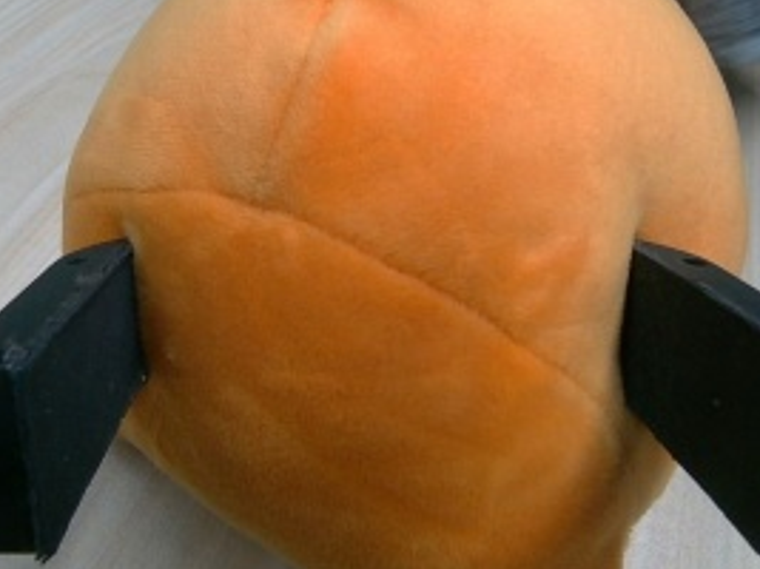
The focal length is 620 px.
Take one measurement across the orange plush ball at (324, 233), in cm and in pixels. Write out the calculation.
Physical size ≈ 11.0 cm
Edges: (64, 233), (744, 233)
Apparent size = 744 - 64 = 680 px
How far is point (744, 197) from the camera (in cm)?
10.1
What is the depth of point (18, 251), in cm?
17.2
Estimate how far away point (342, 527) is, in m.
0.08
